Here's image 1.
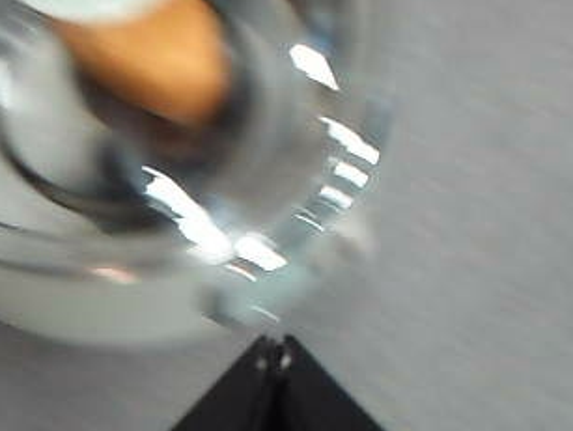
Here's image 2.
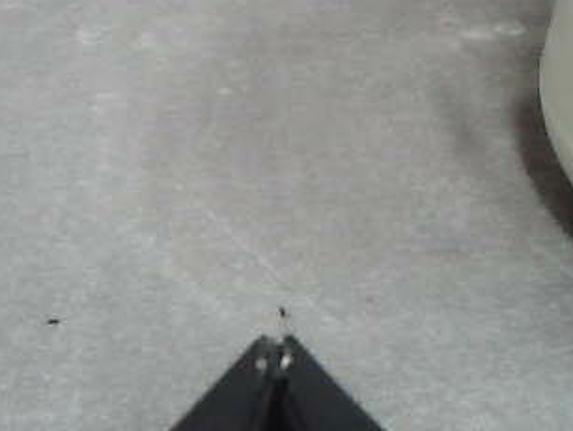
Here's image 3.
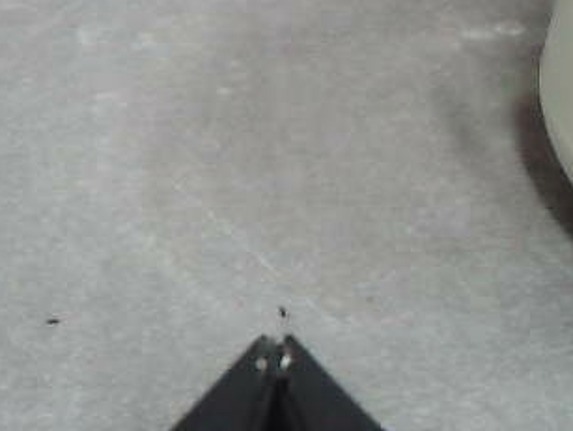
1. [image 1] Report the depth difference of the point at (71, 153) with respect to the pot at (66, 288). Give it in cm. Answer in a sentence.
The depth offset of the point at (71, 153) relative to the pot at (66, 288) is 10.1 centimeters.
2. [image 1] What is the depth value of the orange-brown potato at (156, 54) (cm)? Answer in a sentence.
In camera coordinates, the orange-brown potato at (156, 54) has a depth of 35.5 centimeters.
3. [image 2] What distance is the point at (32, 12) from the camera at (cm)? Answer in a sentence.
From the lens, the point at (32, 12) is about 42.3 centimeters away.
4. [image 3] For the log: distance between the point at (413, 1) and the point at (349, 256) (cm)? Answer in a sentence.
The Euclidean distance from the point at (413, 1) to the point at (349, 256) measures 19.7 centimeters.
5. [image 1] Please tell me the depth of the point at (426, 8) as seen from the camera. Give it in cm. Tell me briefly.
The scene depth at the point at (426, 8) is 50.4 centimeters.
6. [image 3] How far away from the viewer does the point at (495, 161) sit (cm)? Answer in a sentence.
Measured from the camera, the point at (495, 161) is 32.5 centimeters away.
